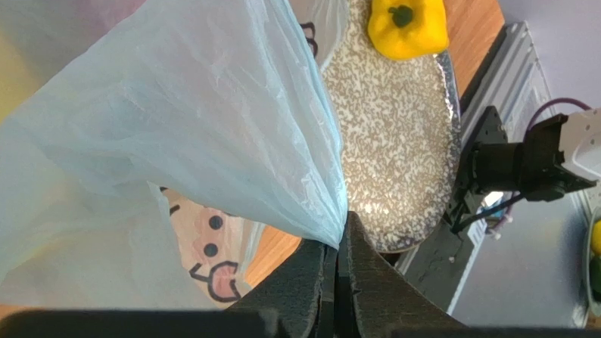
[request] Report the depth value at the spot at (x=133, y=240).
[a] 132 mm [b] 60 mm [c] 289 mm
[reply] [c] 289 mm
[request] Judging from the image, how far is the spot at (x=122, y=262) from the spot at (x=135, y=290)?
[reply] 21 mm
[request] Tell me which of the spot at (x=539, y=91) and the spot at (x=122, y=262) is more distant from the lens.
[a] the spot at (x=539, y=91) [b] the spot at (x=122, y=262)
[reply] [a] the spot at (x=539, y=91)
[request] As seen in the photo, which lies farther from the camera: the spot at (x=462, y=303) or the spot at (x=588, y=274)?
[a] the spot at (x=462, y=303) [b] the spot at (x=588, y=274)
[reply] [b] the spot at (x=588, y=274)
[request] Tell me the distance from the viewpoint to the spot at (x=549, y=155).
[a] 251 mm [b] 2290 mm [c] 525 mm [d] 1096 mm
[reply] [c] 525 mm
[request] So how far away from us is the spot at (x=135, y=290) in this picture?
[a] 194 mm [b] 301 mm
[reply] [b] 301 mm
